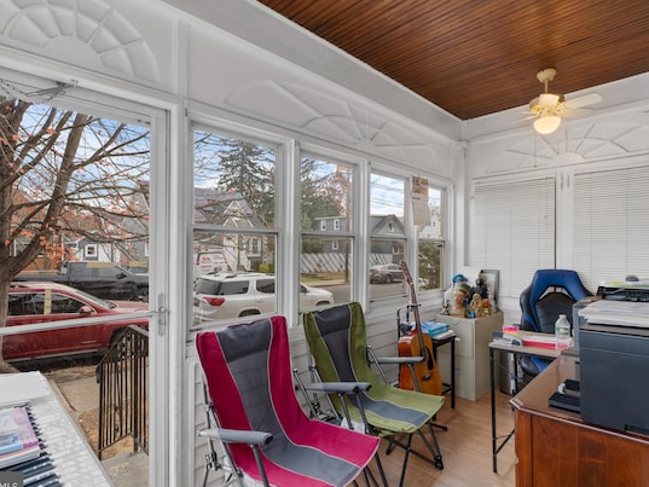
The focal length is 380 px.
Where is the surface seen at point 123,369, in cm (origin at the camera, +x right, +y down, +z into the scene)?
(-109, 69, 207)

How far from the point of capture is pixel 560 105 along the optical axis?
10.7 feet

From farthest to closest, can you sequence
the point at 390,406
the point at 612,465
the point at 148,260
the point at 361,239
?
1. the point at 361,239
2. the point at 390,406
3. the point at 148,260
4. the point at 612,465

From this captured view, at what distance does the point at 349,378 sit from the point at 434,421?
1078 mm

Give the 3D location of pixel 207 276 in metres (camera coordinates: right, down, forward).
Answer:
(-0.72, 0.20, 2.32)

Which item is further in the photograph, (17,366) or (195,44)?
(195,44)

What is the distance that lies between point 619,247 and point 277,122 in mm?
3307

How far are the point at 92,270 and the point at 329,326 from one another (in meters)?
1.50

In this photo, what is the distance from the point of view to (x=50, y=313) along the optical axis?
1774mm

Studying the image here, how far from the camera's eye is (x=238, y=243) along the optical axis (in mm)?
2483

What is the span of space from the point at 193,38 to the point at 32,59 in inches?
32.7

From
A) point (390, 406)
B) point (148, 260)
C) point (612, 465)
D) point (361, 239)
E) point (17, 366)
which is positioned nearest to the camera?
point (612, 465)

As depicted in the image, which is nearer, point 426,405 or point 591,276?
point 426,405

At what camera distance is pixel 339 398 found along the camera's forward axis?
2.40 metres

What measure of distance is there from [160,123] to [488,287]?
12.2ft

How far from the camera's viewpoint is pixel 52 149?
5.88 ft

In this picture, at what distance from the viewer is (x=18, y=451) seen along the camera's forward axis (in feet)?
2.55

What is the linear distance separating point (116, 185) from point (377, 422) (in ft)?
6.46

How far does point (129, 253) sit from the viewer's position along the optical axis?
202cm

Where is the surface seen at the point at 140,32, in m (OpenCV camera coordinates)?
(-0.95, -1.09, 1.95)

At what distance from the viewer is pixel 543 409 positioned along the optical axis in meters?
1.33

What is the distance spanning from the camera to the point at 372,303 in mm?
3517
